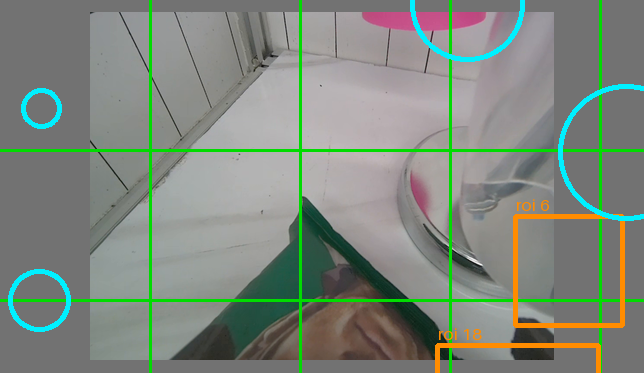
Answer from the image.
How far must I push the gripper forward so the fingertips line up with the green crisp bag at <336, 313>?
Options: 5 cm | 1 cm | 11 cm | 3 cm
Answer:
3 cm
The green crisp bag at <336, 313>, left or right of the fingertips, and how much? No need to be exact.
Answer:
1 cm to the left
